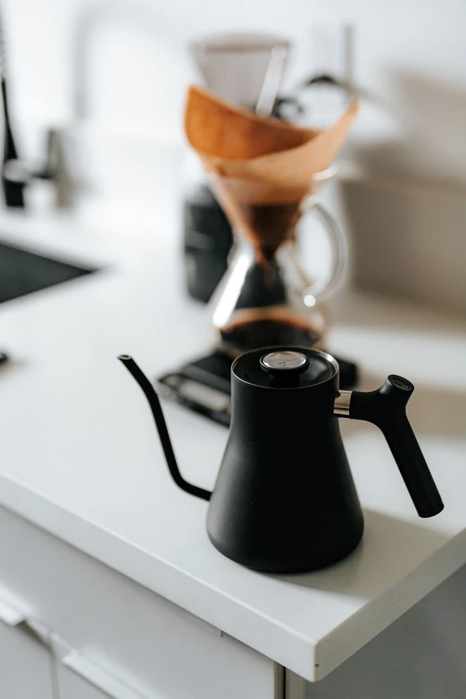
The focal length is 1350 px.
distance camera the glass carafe 134.4 centimeters
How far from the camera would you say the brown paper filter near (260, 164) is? 122.9 centimeters
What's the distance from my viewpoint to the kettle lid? 97.5 centimeters
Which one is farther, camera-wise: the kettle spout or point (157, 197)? point (157, 197)
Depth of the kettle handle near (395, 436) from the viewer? 97.5 centimeters
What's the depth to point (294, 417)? 97.0 centimeters
